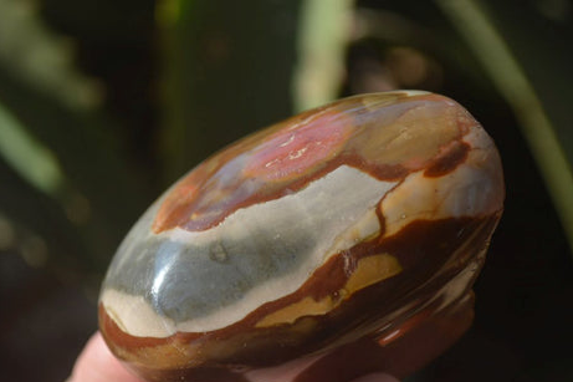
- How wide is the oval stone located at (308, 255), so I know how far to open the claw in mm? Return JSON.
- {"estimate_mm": 40}
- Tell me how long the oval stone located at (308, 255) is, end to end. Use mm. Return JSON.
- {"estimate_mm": 66}
